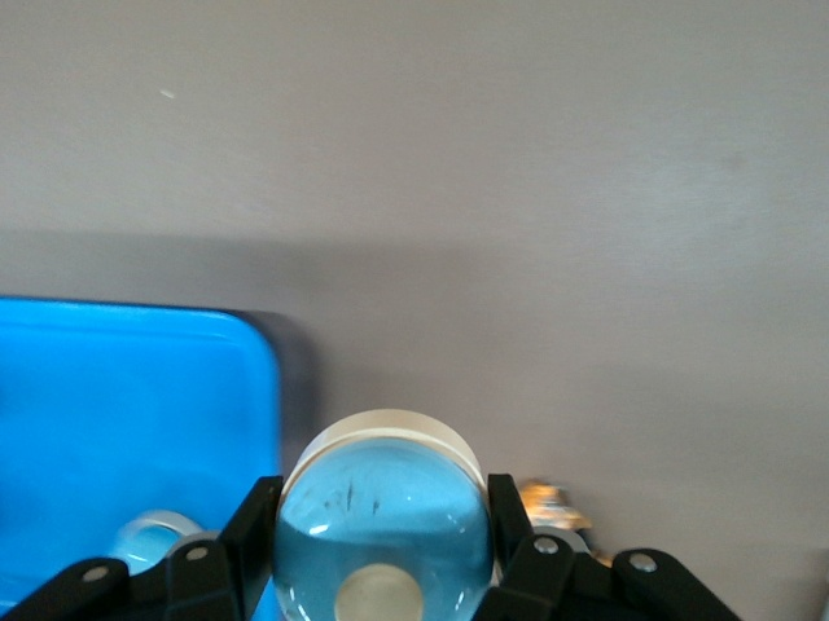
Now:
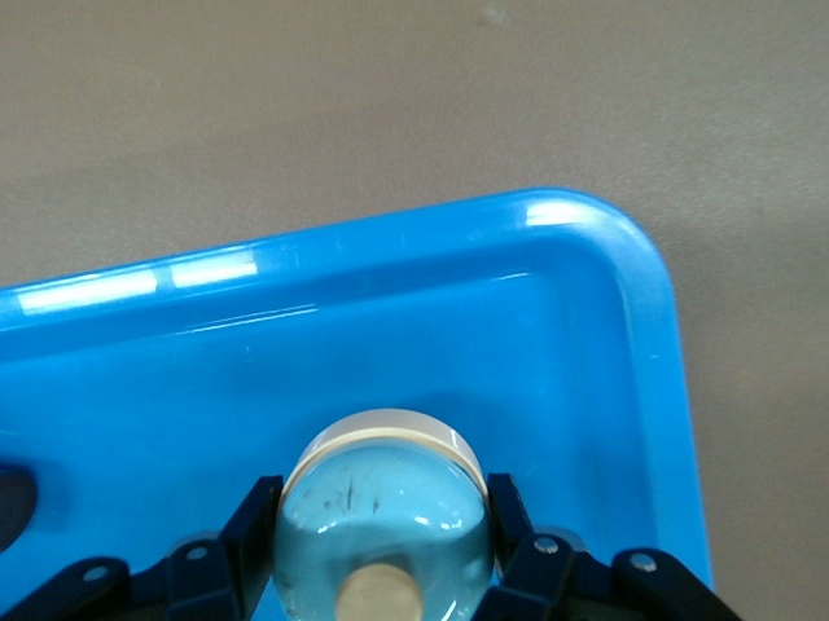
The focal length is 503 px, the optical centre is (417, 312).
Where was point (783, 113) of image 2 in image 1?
[377, 290]
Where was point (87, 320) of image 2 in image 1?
[4, 320]
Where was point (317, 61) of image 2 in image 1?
[149, 203]
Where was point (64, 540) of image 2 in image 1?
out of view
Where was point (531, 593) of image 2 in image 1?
on the gripper
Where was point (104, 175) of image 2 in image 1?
[32, 235]
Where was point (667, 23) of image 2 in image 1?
[327, 229]
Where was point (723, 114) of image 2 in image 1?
[348, 283]
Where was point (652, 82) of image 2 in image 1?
[315, 257]
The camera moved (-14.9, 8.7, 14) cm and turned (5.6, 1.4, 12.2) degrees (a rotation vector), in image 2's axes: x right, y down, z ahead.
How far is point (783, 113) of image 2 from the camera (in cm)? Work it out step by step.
Same point in image 1: (377, 290)
Lens distortion: small
Without the rotation = (377, 290) rotated by (-5.6, -1.4, -12.2) degrees = (366, 349)
Disparity in x = 366 - 783 = -417 px
Pixels from centre = 366 - 417 = -51 px
Depth = (focal length · move right - pixels from centre · move ahead) / disparity = (503 · (-14.9) - (-51) · 14) / (-417) = (-7494.7 - (-714)) / (-417) = -6780.7 / (-417) = 16.3 cm
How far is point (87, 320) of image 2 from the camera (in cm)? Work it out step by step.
Same point in image 1: (4, 320)
Lens distortion: small
Without the rotation = (4, 320) rotated by (-5.6, -1.4, -12.2) degrees = (-7, 462)
Disparity in y = 462 - 320 = 142 px
Pixels from centre = 462 - 312 = 150 px
Depth = (focal length · move down - pixels from centre · move ahead) / disparity = (503 · 8.7 - 150 · 14) / 142 = (4376.1 - 2100) / 142 = 2276.1 / 142 = 16.0 cm
